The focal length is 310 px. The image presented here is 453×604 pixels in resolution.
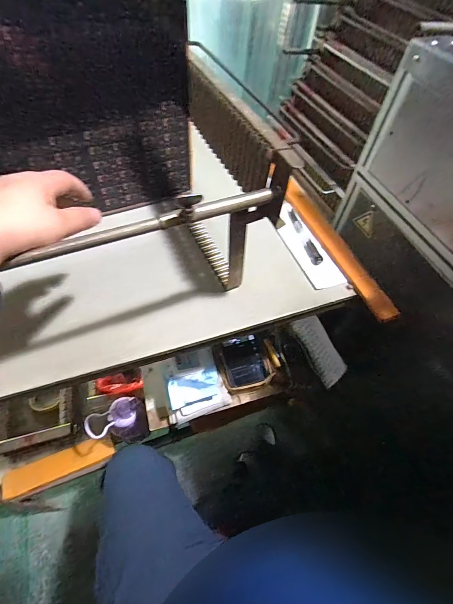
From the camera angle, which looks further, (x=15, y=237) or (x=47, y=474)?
(x=47, y=474)

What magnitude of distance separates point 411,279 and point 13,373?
601mm

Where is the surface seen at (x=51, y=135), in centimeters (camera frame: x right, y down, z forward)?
(-24.8, -23.5, 43.5)

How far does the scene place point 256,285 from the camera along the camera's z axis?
49.3cm

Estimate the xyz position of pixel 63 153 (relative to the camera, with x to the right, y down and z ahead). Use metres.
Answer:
(-0.243, -0.223, 0.459)

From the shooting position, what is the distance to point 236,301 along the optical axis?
0.486m

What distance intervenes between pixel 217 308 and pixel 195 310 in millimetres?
35

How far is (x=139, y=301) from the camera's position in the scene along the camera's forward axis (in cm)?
48.4

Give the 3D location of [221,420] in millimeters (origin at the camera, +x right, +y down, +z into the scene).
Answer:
(-15, 373, 970)

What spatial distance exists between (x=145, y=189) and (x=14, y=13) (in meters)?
0.263

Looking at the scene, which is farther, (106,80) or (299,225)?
(299,225)

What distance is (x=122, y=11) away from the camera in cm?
37.1

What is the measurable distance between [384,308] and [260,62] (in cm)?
142.3

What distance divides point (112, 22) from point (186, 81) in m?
0.113

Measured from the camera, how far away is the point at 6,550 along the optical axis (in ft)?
2.981

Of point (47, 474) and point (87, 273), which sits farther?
point (47, 474)

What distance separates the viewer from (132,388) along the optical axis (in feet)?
2.566

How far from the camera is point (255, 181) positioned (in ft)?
1.191

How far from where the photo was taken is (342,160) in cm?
73.6

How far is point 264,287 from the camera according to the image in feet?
1.623

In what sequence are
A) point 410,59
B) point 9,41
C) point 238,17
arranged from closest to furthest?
point 9,41
point 410,59
point 238,17

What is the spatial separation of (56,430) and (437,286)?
0.895 m

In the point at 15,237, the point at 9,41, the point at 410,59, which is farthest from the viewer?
the point at 410,59
